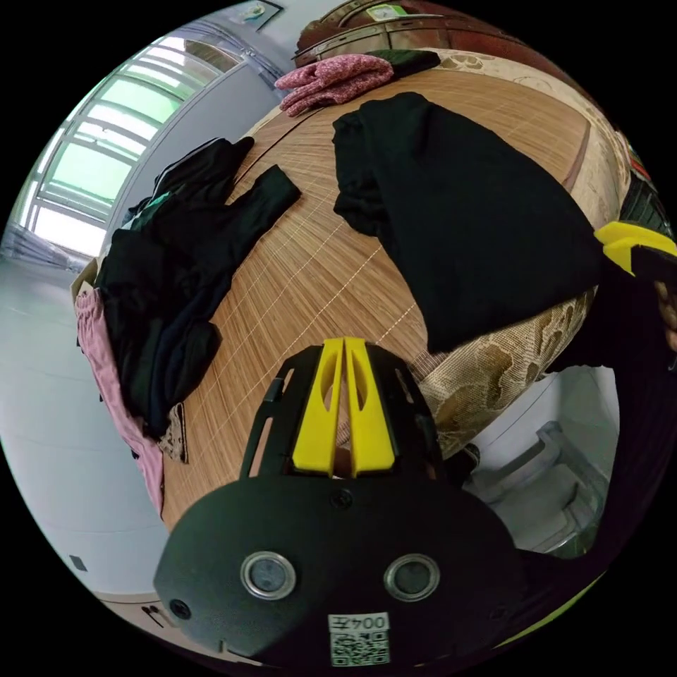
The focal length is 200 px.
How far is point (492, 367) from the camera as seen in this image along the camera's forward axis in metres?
0.143

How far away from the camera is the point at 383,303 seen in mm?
196

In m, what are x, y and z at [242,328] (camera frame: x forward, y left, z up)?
(0.309, 0.166, 0.029)

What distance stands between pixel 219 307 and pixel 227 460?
11.82 inches

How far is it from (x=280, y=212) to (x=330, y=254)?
0.187 metres

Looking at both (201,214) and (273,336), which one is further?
(201,214)

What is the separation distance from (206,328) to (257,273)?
0.151m

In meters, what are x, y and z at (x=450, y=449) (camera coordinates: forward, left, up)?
(0.170, -0.112, -0.106)

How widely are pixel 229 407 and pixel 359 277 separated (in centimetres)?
28.4

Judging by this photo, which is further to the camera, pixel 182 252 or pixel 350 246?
pixel 182 252

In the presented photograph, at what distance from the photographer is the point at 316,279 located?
245 millimetres

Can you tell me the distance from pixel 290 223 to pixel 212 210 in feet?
0.935

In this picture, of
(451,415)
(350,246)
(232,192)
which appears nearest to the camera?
(451,415)

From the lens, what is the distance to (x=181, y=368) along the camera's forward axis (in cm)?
34.5

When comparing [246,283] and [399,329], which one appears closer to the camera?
[399,329]

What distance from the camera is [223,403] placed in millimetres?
303

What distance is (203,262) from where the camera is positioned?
0.364 metres

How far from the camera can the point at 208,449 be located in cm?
31.3

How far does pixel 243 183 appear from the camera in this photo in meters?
0.489

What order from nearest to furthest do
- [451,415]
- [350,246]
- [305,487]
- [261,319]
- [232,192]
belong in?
1. [305,487]
2. [451,415]
3. [350,246]
4. [261,319]
5. [232,192]

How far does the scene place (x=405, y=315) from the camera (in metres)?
0.182

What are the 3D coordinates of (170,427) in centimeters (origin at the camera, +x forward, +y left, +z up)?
(41.8, 49.7, -23.5)

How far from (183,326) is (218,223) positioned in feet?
0.890
